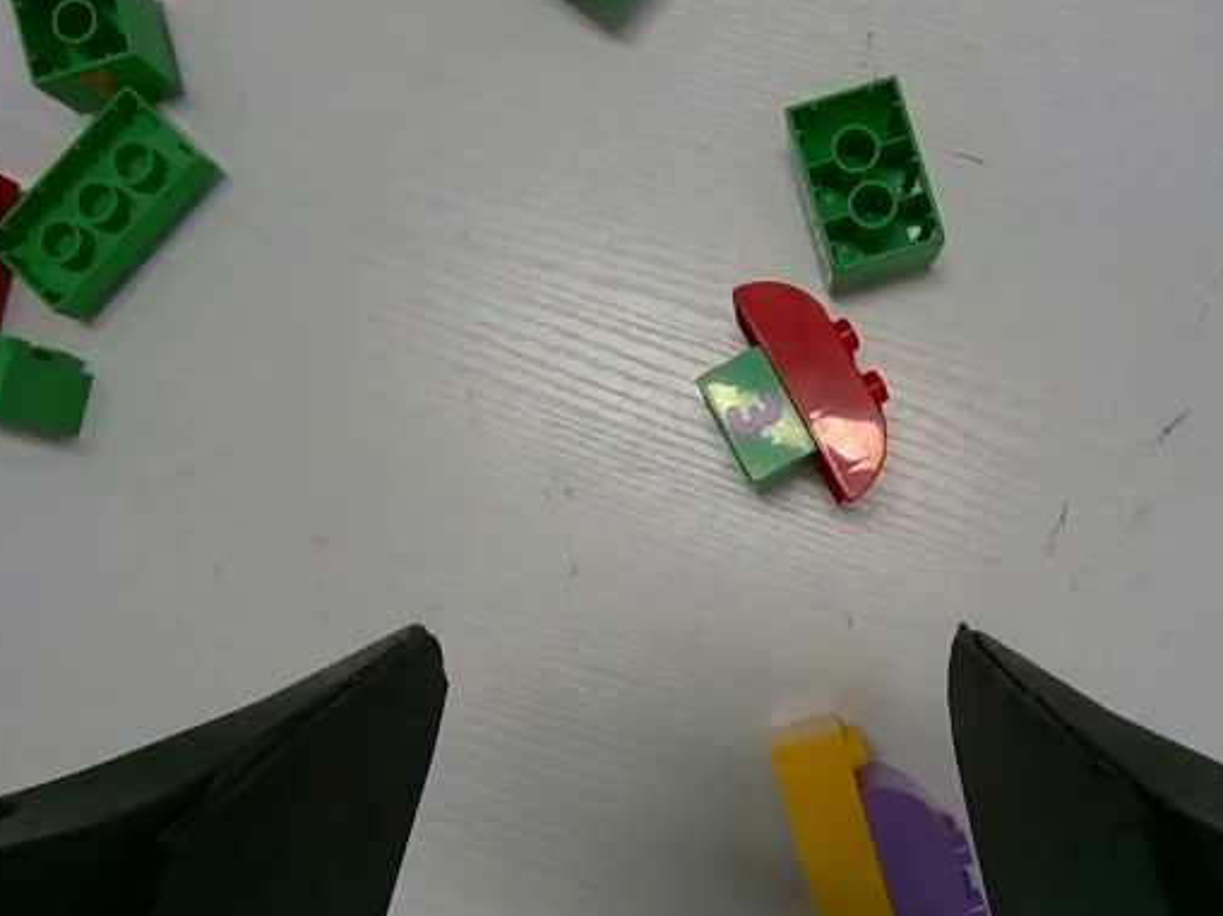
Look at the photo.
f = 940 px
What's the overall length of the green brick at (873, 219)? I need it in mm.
approx. 51 millimeters
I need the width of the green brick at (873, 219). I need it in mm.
approx. 32 millimeters
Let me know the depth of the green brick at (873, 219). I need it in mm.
approx. 262 millimeters
